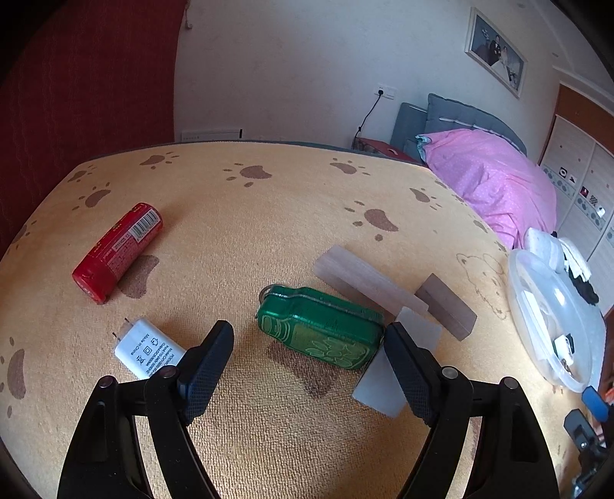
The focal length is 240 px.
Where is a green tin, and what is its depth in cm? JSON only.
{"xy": [322, 326], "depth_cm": 11.3}
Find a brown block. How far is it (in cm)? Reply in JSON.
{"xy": [446, 307], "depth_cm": 16.5}
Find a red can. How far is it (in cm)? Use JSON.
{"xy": [114, 253], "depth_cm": 12.8}
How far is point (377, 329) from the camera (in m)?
0.116
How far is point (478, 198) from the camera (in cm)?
96.5
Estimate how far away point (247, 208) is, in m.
0.229
